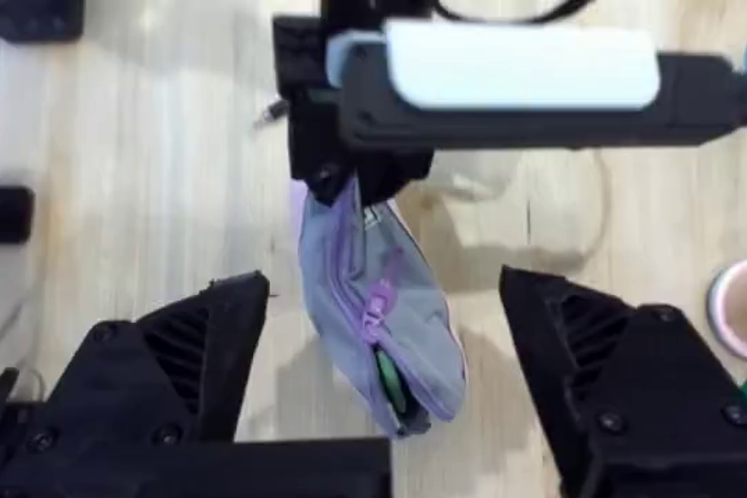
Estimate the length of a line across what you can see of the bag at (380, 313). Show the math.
Real span ≈ 15.1 cm
Endpoints: (326, 206), (431, 415)
Span in pixels = √((431 − 326)² + (415 − 206)²) = 234 px
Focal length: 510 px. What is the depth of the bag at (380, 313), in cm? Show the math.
Depth = focal length × real span / span in pixels = 510 × 15.1 / 234 = 32.9 cm
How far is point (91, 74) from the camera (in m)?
0.44
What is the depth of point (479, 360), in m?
0.41
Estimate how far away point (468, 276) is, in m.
0.41
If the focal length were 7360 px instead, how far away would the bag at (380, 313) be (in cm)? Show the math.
Depth = focal length × real span / span in pixels = 7360 × 15.1 / 234 = 474.9 cm
